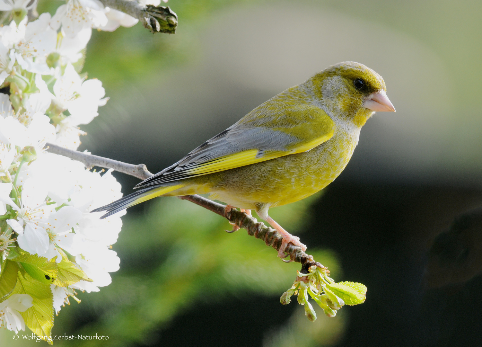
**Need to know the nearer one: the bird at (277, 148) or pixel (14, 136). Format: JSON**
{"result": "pixel (14, 136)"}

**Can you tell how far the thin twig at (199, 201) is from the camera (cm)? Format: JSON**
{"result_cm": 28.1}

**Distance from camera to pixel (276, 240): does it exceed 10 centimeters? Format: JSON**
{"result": true}

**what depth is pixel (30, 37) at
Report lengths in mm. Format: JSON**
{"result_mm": 240}

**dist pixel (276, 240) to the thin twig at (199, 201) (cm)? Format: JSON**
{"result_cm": 4.3}

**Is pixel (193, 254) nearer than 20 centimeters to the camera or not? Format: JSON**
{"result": false}

